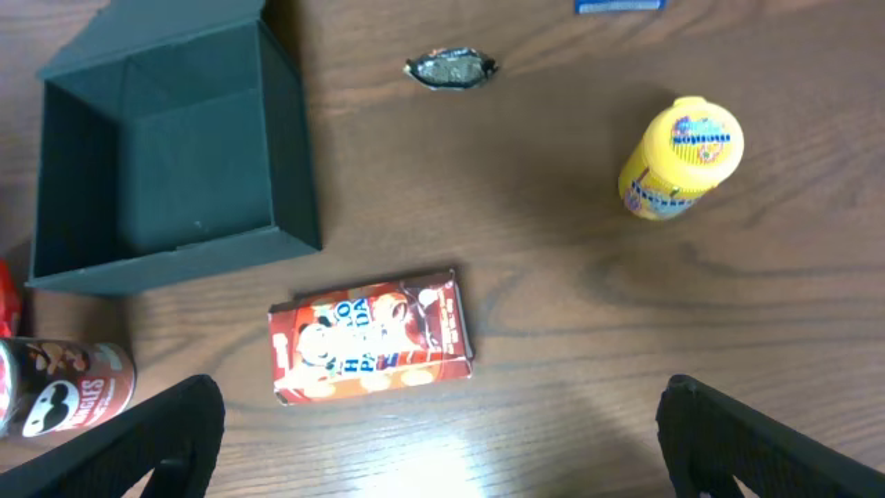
* **lateral correction for the can located at 686,157:** right
* **lateral correction for the red snack bag located at 367,339 (millimeters; use signs: + is right):** -52
* **forward distance from the jaw tips along the gripper's axis to the can located at 686,157 (millimeters):** 199
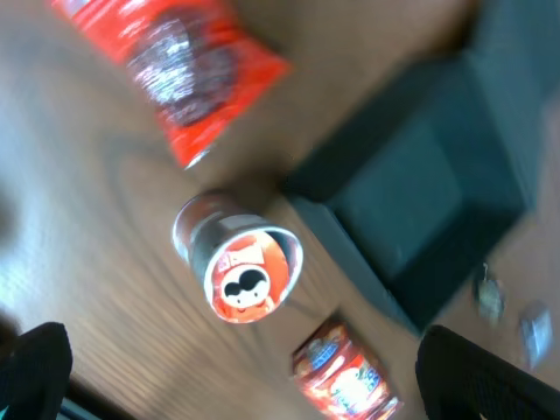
* **lateral correction for the red snack bag located at 203,70:** left
* **forward distance from the jaw tips along the gripper's axis to the can located at 242,252 (millimeters):** 155
